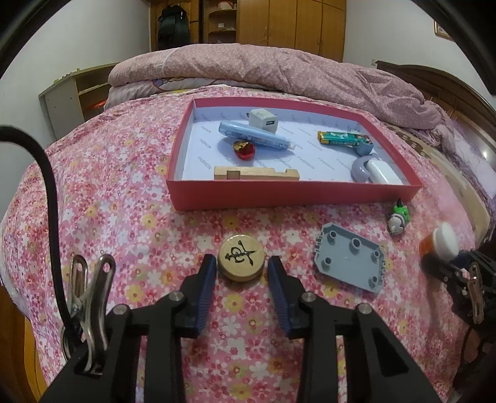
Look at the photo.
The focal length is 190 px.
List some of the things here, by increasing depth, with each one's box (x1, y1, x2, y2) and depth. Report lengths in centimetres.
1. gray plastic part: [314, 223, 386, 293]; 12.9 cm
2. red box: [166, 97, 422, 210]; 13.2 cm
3. green and gray toy: [388, 199, 410, 235]; 13.8 cm
4. wooden block: [214, 166, 299, 180]; 15.8 cm
5. gray plastic part: [351, 154, 377, 183]; 17.4 cm
6. light blue pen: [219, 121, 294, 149]; 17.9 cm
7. gray plastic part: [354, 142, 374, 156]; 19.9 cm
8. white usb charger: [249, 108, 278, 134]; 20.3 cm

